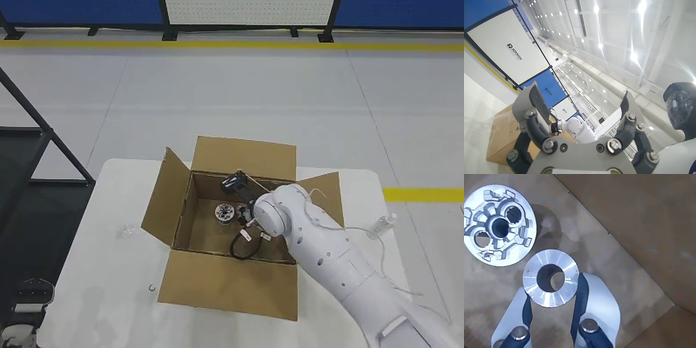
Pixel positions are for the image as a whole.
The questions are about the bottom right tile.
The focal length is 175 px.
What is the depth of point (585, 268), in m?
0.195
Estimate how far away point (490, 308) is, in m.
0.209
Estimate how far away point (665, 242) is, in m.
0.102
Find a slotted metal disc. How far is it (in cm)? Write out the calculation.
Pixel: (496, 233)
Endpoints: (497, 184), (497, 266)
Apparent size = 266 − 184 = 82 px
True size ≈ 6.0 cm
Depth = focal length × true size ÷ apparent size = 175 × 6.0 ÷ 82 = 12.8 cm
